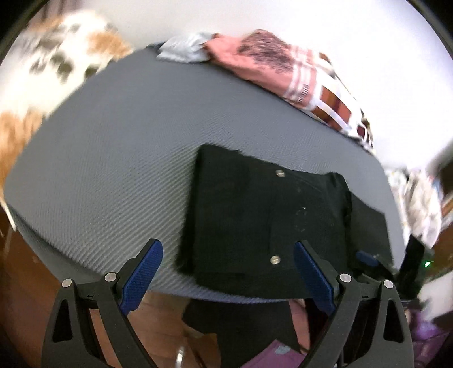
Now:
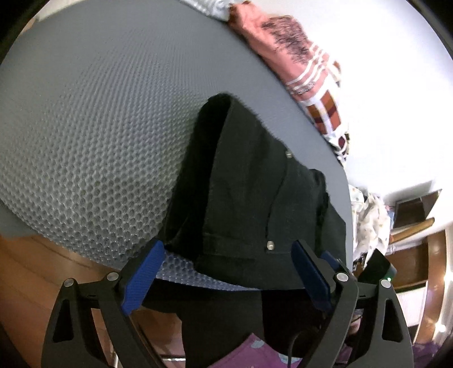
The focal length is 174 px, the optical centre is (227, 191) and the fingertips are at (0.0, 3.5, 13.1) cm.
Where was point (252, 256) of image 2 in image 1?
[256, 271]
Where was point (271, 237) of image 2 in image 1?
[274, 252]
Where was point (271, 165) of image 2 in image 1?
[259, 189]
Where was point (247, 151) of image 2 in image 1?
[228, 186]
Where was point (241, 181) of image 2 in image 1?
[226, 212]
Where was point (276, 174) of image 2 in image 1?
[267, 196]
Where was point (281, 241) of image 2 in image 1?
[288, 253]
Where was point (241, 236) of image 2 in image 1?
[240, 256]
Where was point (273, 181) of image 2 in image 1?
[265, 202]
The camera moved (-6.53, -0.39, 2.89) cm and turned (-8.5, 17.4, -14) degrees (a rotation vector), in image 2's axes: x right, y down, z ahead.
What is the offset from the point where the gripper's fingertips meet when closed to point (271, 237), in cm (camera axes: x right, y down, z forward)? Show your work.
Match in image 1: (274, 252)
Lens distortion: small
Without the rotation = (274, 252) rotated by (8.5, -17.4, 14) degrees = (208, 226)
Shift in x = 208 - 271 = -63 px
Pixels from centre = 208 - 227 = -19 px
Depth = (focal length * move right - pixels from centre * move ahead) / shift = (174 * (-6.53) - (-19) * 2.89) / (-63) = (-1136.22 - (-54.91)) / (-63) = -1081.31 / (-63) = 17.2 cm
Right of the camera ≈ 4.6 cm
Down from the camera ≈ 4.8 cm
From the fingertips = (right, down, depth) - fingertips = (4.6, 4.8, 17.2) - (0.0, 3.5, 13.1) = (4.6, 1.3, 4.1) cm
Between the fingers? no
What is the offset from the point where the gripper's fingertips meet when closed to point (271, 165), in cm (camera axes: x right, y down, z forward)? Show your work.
Match in image 1: (259, 189)
Lens distortion: small
Without the rotation = (259, 189) rotated by (8.5, -17.4, 14) degrees = (209, 165)
Shift in x = 209 - 271 = -62 px
Pixels from centre = 209 - 227 = -18 px
Depth = (focal length * move right - pixels from centre * move ahead) / shift = (174 * (-6.53) - (-18) * 2.89) / (-62) = (-1136.22 - (-52.02)) / (-62) = -1084.2 / (-62) = 17.5 cm
Right of the camera ≈ 4.6 cm
Down from the camera ≈ -2.7 cm
From the fingertips = (right, down, depth) - fingertips = (4.6, -2.7, 17.5) - (0.0, 3.5, 13.1) = (4.6, -6.2, 4.4) cm
Between the fingers? no
